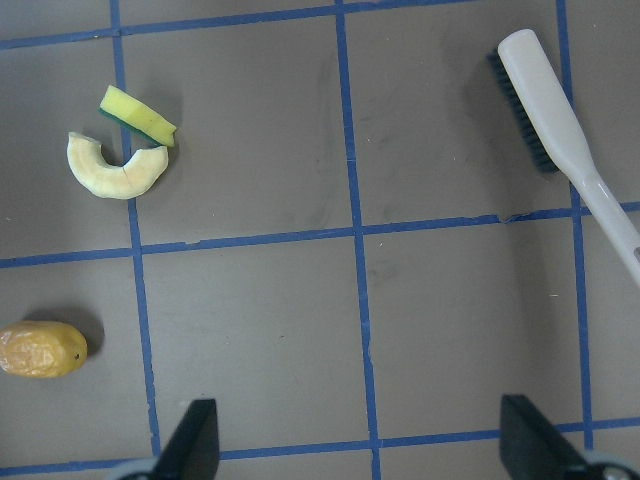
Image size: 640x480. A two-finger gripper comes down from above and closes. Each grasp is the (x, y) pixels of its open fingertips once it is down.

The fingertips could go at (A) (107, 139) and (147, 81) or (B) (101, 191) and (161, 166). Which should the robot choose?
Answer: A

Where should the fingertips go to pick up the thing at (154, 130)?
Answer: [[129, 152], [165, 186]]

